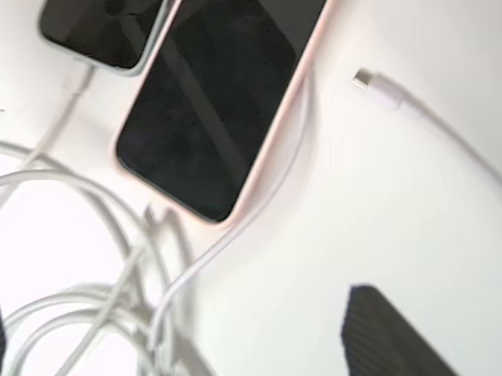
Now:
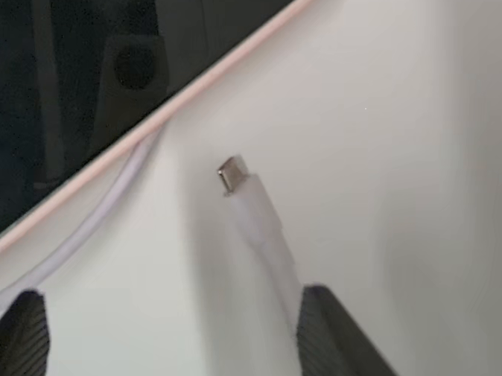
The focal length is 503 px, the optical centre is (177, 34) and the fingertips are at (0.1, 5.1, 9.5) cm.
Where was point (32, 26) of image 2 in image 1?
[221, 58]
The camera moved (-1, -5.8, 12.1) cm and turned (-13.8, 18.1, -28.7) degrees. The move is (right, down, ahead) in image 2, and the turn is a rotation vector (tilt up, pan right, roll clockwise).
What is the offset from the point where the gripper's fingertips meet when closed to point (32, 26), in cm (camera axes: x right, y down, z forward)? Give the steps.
In image 1: (221, 58)
Lens distortion: small
Without the rotation = (221, 58) rotated by (13.8, -18.1, 28.7) degrees = (79, -83)
Shift in y = -83 - 26 = -109 px
Pixels from centre = -83 - 34 = -117 px
Depth = (focal length * move down - pixels from centre * move ahead) / shift = (503 * (-5.8) - (-117) * 12.1) / (-109) = (-2917.4 - (-1415.7)) / (-109) = -1501.7 / (-109) = 13.8 cm
Right of the camera = (x - centre x) * depth / focal length = (32 - 177) * 13.8 / 503 = -4.0 cm
Down from the camera = (y - centre y) * depth / focal length = (26 - 34) * 13.8 / 503 = -0.2 cm
Offset = (right, down, depth) - fingertips = (-4.0, -0.2, 13.8) - (0.1, 5.1, 9.5) = (-4.1, -5.3, 4.3) cm
Would closing now pinch that exact spot? no
